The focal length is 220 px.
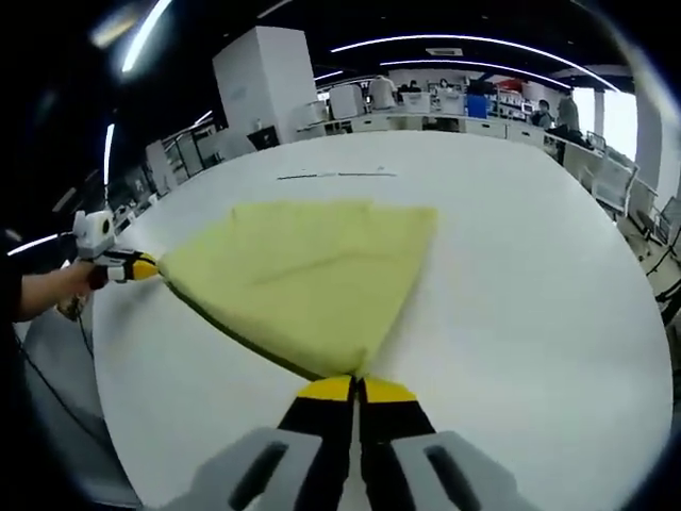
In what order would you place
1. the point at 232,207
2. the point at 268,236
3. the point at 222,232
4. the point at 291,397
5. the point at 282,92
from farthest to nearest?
the point at 282,92
the point at 232,207
the point at 222,232
the point at 268,236
the point at 291,397

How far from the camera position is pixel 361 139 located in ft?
2.406

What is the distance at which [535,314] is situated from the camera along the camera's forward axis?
0.413 feet

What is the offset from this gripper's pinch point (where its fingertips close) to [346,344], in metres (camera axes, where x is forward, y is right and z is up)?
(0.001, -0.015, 0.012)

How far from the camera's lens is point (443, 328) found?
0.139 m

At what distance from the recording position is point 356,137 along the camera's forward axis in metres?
0.786

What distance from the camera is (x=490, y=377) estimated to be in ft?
0.345

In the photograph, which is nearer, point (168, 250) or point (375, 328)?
point (375, 328)

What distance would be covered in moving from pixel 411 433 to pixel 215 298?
19.4 cm

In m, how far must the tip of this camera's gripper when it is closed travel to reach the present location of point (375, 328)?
0.021

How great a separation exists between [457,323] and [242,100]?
3.485m

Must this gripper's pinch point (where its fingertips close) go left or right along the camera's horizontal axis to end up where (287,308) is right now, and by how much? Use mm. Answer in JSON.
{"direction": "left", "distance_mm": 58}

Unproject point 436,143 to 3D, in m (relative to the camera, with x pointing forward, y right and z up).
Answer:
(0.560, 0.255, 0.386)

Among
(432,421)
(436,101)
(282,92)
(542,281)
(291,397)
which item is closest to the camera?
(432,421)

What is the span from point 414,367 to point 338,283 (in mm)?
82

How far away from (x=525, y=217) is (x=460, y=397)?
243 mm

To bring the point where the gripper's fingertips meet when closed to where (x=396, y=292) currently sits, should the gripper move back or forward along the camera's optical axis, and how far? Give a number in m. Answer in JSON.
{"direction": "forward", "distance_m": 0.029}

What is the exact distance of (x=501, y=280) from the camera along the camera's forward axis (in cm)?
15.8

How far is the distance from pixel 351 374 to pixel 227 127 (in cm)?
377.7

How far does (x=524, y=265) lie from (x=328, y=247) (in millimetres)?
188

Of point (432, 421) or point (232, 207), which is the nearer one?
point (432, 421)

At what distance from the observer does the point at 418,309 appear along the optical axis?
0.509ft

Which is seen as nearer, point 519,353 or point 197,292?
point 519,353

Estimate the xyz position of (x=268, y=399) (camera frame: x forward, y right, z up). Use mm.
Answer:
(119, -53, -82)

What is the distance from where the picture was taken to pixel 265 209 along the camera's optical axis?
1.053ft

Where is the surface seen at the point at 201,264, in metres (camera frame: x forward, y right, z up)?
(0.230, -0.185, 0.008)

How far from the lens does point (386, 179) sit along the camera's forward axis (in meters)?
0.360
